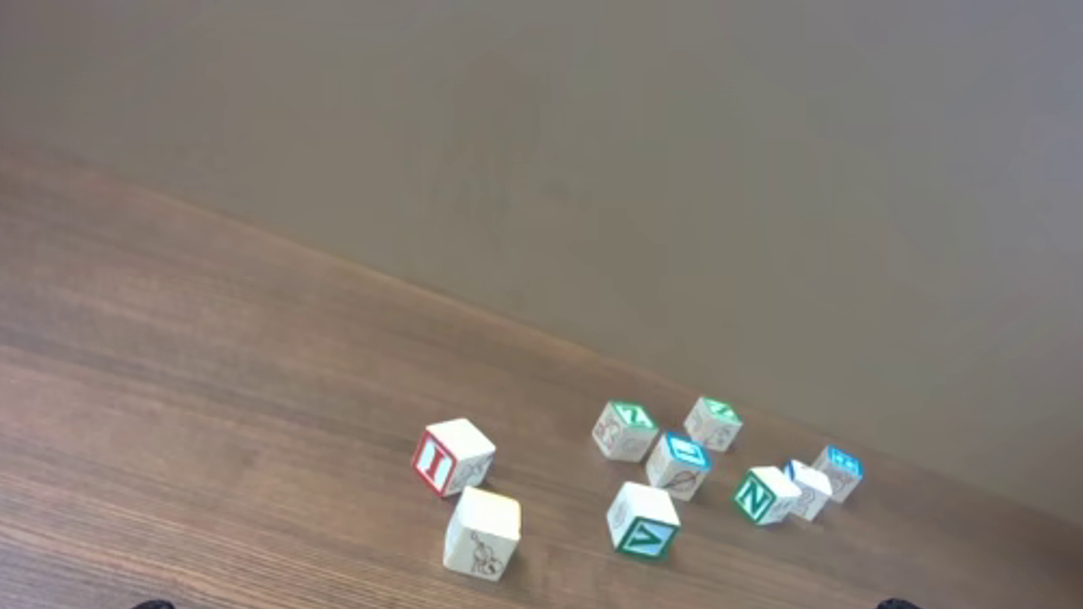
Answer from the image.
The white cube at pixel [478, 540] doesn't move. Which way, right or left, does the top cube at pixel [714, 422] need to travel in the image to reach it? -> left
which direction in depth does the top cube at pixel [714, 422] travel to get to the white cube at pixel [478, 540]: farther from the camera or closer to it? -> closer
The pale wooden cube at pixel [455, 452] stays put while the top cube at pixel [714, 422] is moved to it. Is that move closer to the camera or farther from the camera? -> closer
Please say whether the pale wooden cube at pixel [455, 452] is too wide for gripper fingers that open to 8 cm. Answer yes or no. -> no
Is the width of the white cube at pixel [478, 540] greater than 2 cm? Answer yes or no. -> yes
In the image, to move the white cube at pixel [478, 540] to the top cube at pixel [714, 422], is the direction down or up? -> up
Imagine someone sliding the top cube at pixel [714, 422] over to the pale wooden cube at pixel [455, 452]. Right or left, in the image? -> left
